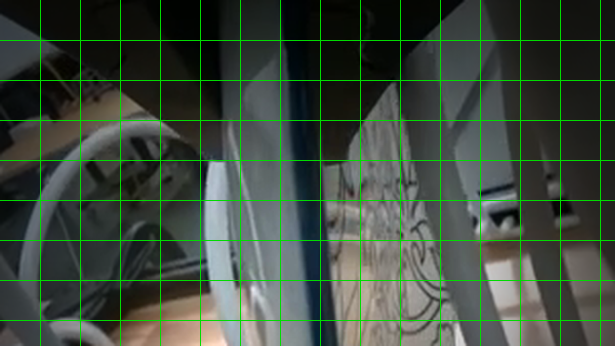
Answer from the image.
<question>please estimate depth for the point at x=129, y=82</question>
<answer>3.1 inches</answer>
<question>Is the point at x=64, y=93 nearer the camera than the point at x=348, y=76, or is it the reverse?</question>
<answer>The point at x=348, y=76</answer>
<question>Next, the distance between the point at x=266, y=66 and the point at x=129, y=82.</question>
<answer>0.7 inches</answer>
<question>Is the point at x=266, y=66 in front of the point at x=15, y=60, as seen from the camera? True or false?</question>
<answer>True</answer>
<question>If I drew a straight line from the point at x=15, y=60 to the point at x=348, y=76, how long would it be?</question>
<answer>5.2 inches</answer>
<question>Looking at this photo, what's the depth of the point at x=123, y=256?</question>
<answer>19.2 inches</answer>
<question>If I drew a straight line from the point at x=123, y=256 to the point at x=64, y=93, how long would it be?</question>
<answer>133.7 inches</answer>
